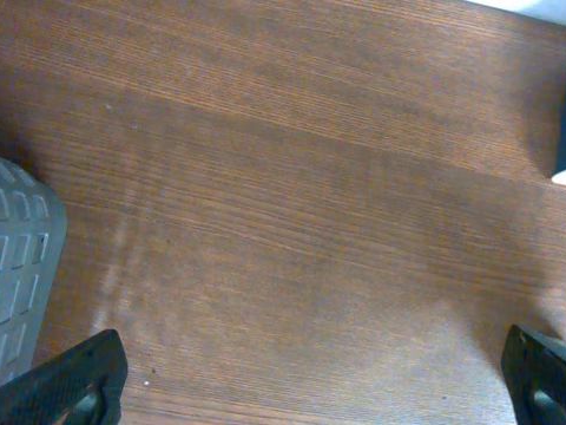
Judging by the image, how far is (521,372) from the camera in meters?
0.081

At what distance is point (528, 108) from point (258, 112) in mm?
245

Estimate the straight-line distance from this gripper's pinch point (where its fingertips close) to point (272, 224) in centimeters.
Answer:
24.3

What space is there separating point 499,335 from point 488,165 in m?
0.154

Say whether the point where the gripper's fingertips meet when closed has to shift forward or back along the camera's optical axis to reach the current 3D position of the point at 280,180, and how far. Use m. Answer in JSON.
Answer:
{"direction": "forward", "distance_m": 0.242}

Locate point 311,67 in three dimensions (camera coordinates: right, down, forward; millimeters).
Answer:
(26, -128, 337)

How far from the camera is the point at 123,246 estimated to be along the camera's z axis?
13.40 inches

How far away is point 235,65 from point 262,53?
0.026m

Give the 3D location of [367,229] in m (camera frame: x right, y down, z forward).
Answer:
(0.075, 0.015, 0.333)

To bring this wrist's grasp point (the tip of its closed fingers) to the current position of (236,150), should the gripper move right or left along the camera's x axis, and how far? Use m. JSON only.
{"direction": "left", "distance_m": 0.047}

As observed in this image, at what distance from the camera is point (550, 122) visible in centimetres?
32.9

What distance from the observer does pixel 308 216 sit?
33.5 cm

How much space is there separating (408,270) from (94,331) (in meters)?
0.276

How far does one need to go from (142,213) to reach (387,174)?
21.6 centimetres

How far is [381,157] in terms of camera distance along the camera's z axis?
1.095ft

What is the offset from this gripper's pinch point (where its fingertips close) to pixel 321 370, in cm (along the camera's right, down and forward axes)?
(2.6, 10.4, 23.8)

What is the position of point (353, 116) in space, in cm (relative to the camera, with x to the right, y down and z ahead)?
(6.2, -8.5, 33.5)

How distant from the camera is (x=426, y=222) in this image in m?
0.331

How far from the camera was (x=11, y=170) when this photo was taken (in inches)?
10.85

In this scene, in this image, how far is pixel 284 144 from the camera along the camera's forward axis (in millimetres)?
337

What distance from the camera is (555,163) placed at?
32.4 cm

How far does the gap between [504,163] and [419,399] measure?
0.225 m
